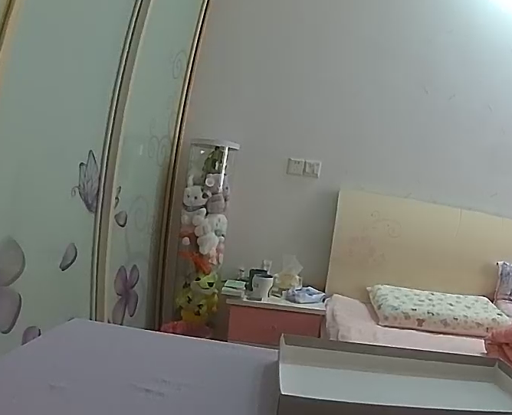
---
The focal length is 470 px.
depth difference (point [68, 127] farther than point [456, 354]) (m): 0.75
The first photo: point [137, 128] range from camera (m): 1.92
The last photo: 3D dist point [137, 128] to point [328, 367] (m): 1.55
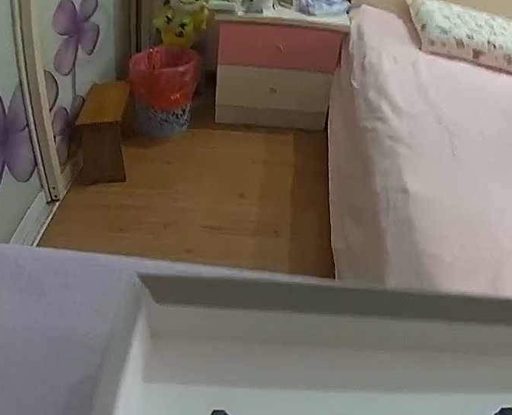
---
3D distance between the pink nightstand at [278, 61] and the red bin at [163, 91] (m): 0.42
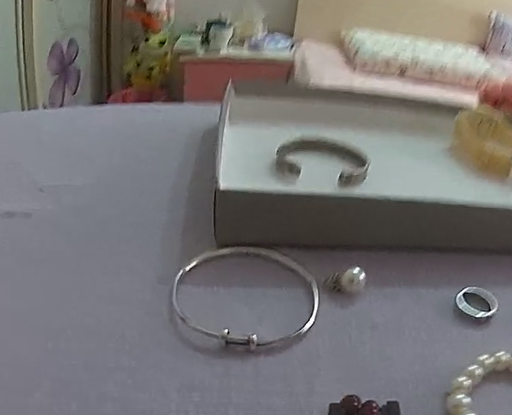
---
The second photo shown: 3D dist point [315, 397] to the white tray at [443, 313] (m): 0.06
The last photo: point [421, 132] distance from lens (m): 0.43
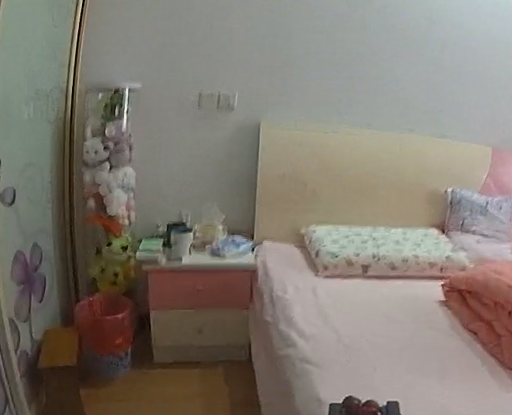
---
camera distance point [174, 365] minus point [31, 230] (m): 0.28
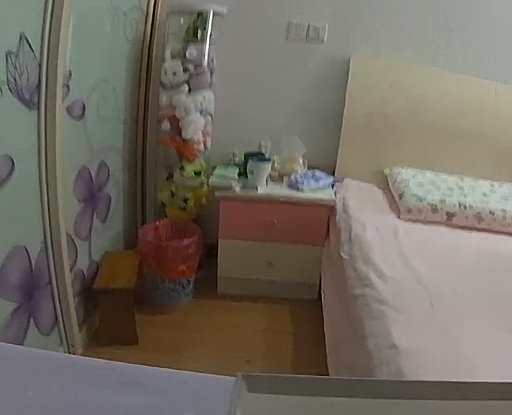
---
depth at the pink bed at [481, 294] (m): 1.15
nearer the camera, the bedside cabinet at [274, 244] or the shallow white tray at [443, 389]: shallow white tray
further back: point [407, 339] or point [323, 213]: point [323, 213]
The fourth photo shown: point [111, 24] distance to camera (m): 2.06
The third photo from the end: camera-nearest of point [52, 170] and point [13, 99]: point [52, 170]
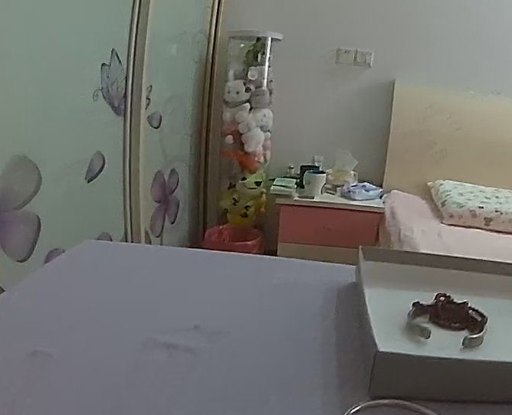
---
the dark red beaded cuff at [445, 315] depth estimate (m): 0.37
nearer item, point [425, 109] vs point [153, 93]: point [153, 93]
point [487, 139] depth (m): 2.11
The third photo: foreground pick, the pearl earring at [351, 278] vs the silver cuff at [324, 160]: pearl earring
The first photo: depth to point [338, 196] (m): 2.46
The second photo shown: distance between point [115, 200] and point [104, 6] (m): 0.75
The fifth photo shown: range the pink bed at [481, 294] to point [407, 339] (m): 0.36
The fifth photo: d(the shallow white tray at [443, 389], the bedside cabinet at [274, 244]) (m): 1.62
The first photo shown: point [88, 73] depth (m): 1.41
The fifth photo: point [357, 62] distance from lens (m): 1.96
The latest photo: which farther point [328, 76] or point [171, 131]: point [328, 76]
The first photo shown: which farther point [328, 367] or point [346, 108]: point [346, 108]
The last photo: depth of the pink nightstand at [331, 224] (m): 2.03
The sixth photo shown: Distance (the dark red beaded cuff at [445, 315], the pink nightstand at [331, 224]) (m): 1.67
